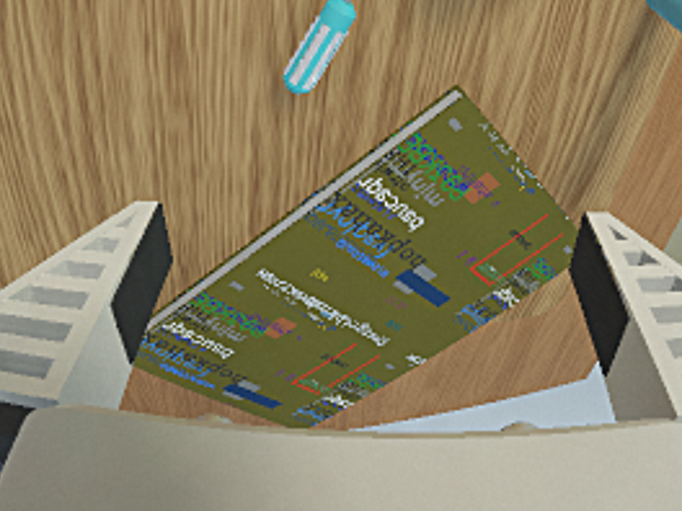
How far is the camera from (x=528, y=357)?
0.465 m

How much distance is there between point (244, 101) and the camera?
24.9 cm

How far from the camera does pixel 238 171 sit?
276 millimetres

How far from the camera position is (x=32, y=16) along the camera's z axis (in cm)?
20.2

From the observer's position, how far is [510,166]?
0.970 feet

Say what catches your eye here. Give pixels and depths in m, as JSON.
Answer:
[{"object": "book", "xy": [368, 274], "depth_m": 0.332}, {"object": "screwdriver", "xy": [331, 24], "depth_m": 0.218}]

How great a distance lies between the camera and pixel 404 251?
0.324 m

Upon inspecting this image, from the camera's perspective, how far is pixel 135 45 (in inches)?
8.68
